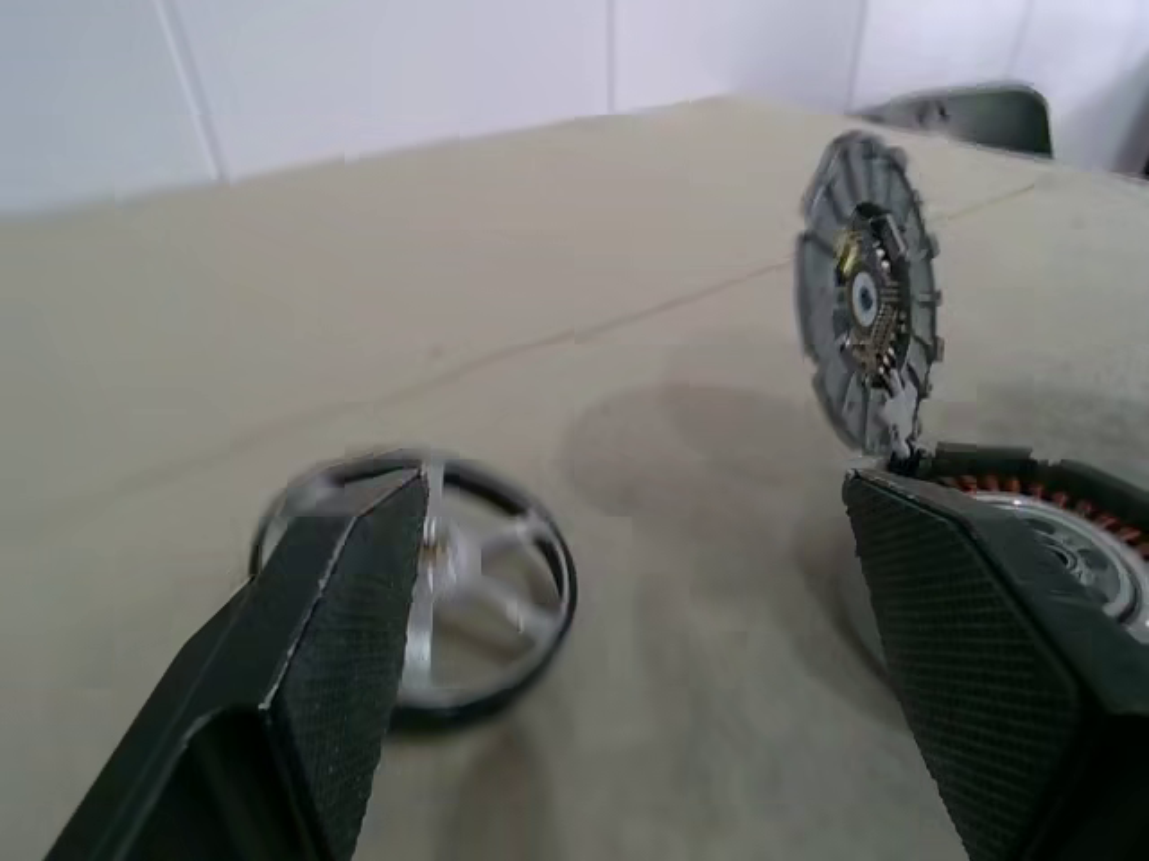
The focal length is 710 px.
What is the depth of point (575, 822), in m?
0.16
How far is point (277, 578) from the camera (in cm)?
6.7
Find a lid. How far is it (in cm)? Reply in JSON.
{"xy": [868, 300], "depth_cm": 19.5}
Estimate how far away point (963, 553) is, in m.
0.07
